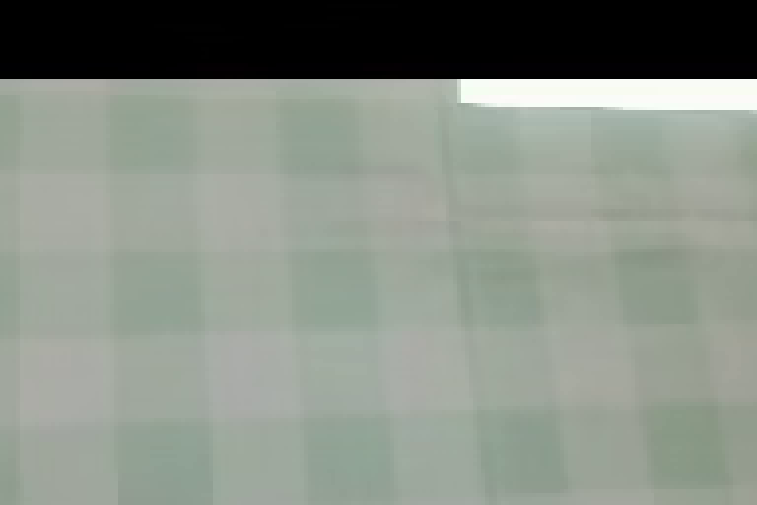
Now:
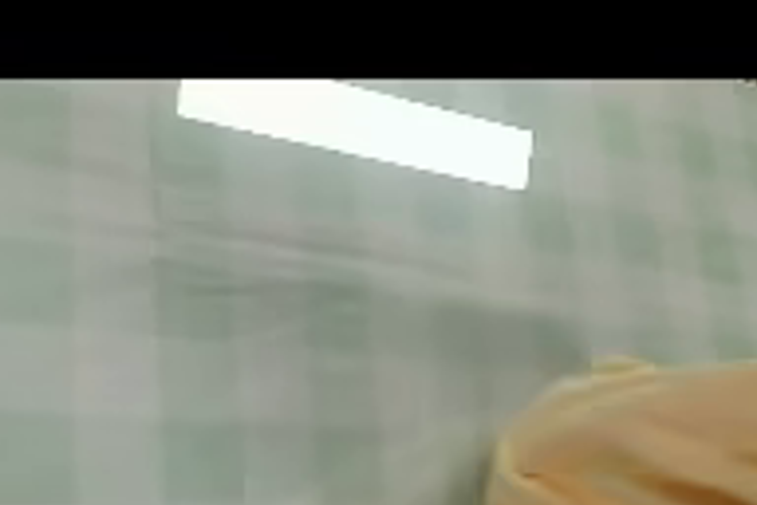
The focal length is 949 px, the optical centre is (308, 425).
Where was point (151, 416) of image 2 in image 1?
[465, 409]
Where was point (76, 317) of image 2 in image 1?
[383, 319]
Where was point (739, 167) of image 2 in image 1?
out of view
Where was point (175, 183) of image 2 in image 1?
[469, 172]
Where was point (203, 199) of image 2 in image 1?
[498, 183]
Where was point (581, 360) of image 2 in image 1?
out of view
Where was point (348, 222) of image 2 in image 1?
[659, 183]
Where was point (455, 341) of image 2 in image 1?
out of view
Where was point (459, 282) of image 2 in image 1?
out of view
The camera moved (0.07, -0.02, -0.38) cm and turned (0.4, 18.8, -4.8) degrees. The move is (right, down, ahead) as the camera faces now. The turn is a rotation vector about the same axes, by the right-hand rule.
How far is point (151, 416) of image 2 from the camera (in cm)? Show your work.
Same point in image 1: (465, 409)
Lens distortion: small
With the camera's turn undone = (465, 409) rotated by (-0.4, -18.8, 4.8) degrees = (152, 416)
Shift in x = 152 - 151 = 1 px, too small to triangulate
Depth by eye: about 42.8 cm
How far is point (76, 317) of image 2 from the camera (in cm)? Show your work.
Same point in image 1: (383, 319)
Lens distortion: small
With the camera's turn undone = (383, 319) rotated by (-0.4, -18.8, 4.8) degrees = (76, 316)
Shift in y = 316 - 317 = -1 px, too small to triangulate
Depth by eye: about 42.4 cm
